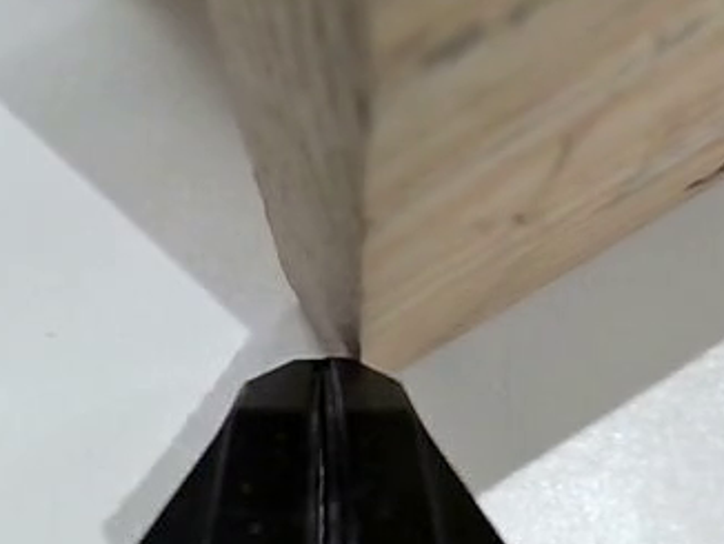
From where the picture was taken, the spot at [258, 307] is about 0.115 m away.
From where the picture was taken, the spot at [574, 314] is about 0.114 m away.
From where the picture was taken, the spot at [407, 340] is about 0.099 m away.
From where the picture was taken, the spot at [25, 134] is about 0.141 m away.
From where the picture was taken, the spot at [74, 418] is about 0.106 m away.
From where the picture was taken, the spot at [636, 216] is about 0.116 m away.
